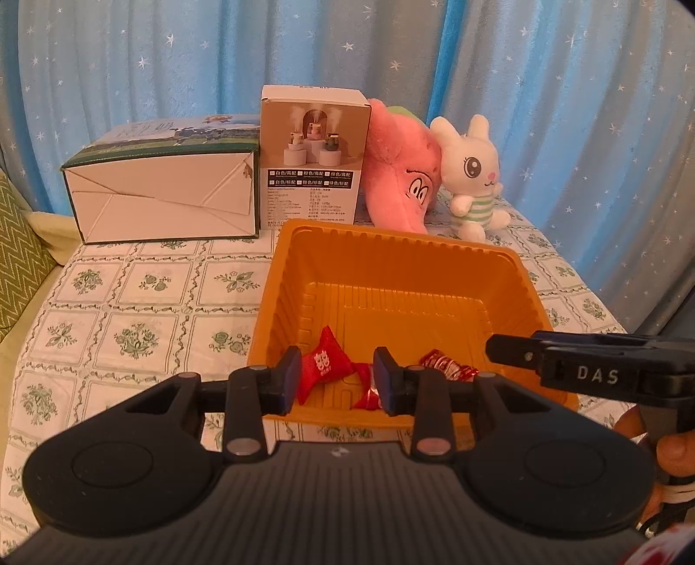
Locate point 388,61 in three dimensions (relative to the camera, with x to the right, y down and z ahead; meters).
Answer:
(0.090, -0.387, 0.494)

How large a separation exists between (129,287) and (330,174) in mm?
289

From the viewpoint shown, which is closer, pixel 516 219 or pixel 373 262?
pixel 373 262

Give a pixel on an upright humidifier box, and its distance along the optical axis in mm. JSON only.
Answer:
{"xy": [313, 156], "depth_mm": 387}

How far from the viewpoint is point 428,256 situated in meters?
0.348

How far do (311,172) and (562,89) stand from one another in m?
0.639

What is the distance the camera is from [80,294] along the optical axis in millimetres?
302

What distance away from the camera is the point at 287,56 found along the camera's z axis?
1.804 ft

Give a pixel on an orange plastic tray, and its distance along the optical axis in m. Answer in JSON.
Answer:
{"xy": [391, 244], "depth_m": 0.342}

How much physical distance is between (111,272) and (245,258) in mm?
181

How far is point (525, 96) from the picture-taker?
0.552 m

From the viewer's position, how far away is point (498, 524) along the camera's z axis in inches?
1.45

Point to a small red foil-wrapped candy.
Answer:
(448, 363)

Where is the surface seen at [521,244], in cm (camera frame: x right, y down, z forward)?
(31.6, -5.3, 50.0)

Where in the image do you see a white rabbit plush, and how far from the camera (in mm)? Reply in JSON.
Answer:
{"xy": [474, 174], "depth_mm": 411}

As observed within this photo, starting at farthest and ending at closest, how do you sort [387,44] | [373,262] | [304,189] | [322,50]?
[322,50]
[387,44]
[304,189]
[373,262]

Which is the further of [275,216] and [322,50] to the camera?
[322,50]

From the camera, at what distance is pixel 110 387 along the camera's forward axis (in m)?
0.234

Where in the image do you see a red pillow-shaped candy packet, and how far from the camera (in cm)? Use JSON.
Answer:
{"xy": [322, 365], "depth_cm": 25.7}

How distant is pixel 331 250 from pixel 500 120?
0.502 meters

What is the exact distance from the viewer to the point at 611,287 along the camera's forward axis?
0.874m

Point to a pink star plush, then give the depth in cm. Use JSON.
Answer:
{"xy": [404, 174], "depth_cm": 43.3}

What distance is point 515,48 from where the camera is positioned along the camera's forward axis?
1.466 feet
